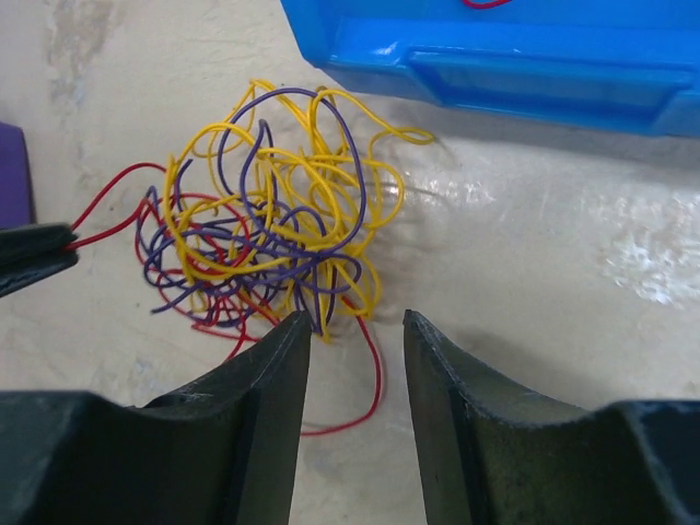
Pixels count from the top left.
> If I poke the blue bin at (614, 65) on its right side, will it slide toward the centre of the photo?
Yes.
> If you stood where the camera is, facing the same way, which way, right or left, would you turn your head to look straight at the purple block at (15, 190)?
Left.
> Is the blue bin at (614, 65) less or more of a hazard to an arm working on the right side of the view than to one on the left?
More.
> If you push the purple block at (15, 190) toward the centre of the photo, on which side of it are you, left or right?
Left.
